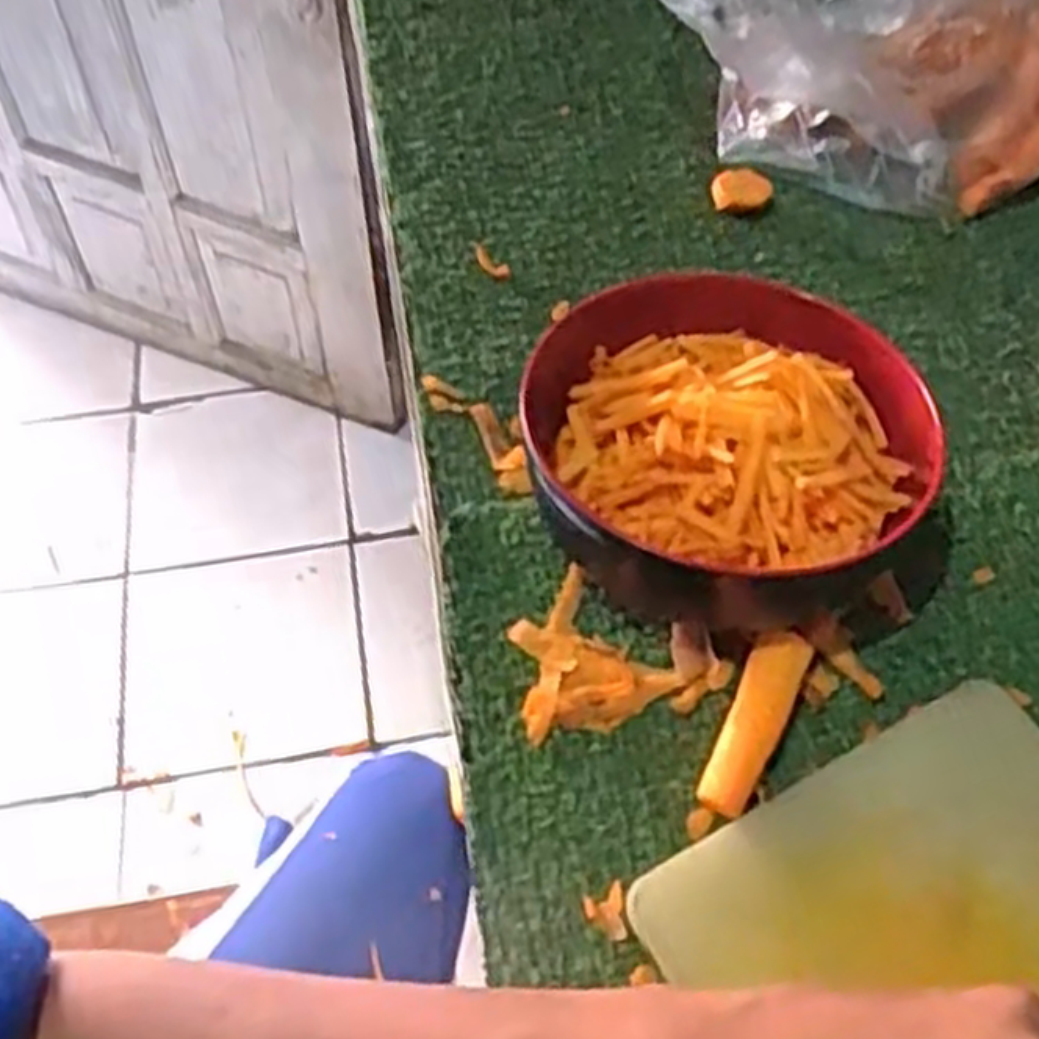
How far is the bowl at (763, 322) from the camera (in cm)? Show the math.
Endpoints: (518, 425), (943, 425)
Physical span ≈ 15.6 cm
Span in the image = 943 - 518 = 425 px
Focal length ≈ 1170 px
Depth = focal length · physical span / span in the image = 1170 · 15.6 / 425 = 42.9 cm
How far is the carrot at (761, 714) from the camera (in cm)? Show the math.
Endpoints: (790, 632), (718, 816)
Physical span ≈ 6.5 cm
Span in the image = √((790 - 718)² + (816 - 632)²) = 198 px
Depth = focal length · physical span / span in the image = 1170 · 6.5 / 198 = 38.4 cm
